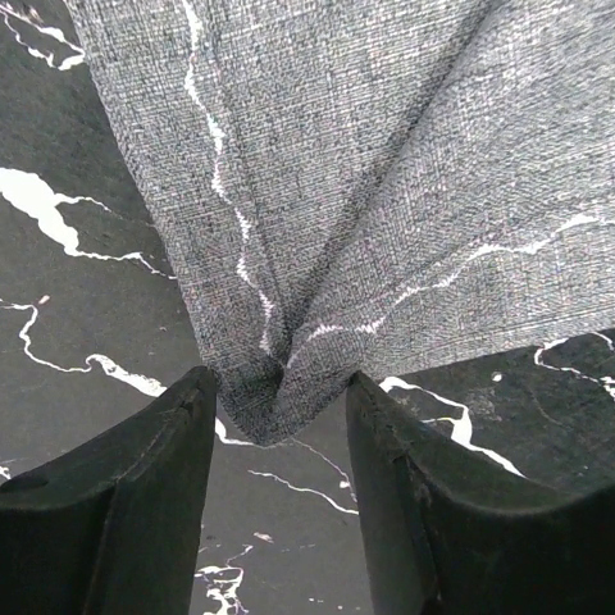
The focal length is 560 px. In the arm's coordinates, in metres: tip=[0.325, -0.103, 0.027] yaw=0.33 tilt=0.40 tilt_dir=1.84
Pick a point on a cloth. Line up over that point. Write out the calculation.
Cloth: at (454, 180)
Spot straight below the gripper: (278, 364)
Gap right in the picture ≈ 0.041 m
Gap up in the picture ≈ 0.052 m
Picture right, in the arm's axes = (cos(yaw), sin(yaw)) = (cos(0.33), sin(0.33)) = (0.946, 0.324)
Picture up, in the arm's axes = (-sin(yaw), cos(yaw)) = (-0.324, 0.946)
Move = gap right × picture right + gap up × picture up = 0.041 × (0.946, 0.324) + 0.052 × (-0.324, 0.946) = (0.022, 0.062) m
Goal = tip + move = (0.325, -0.103) + (0.022, 0.062) = (0.347, -0.041) m
Distance to move = √(0.022² + 0.062²) = 0.066 m
Already lined up (within 0.02 m)? 0.066 ≥ 0.02, so no
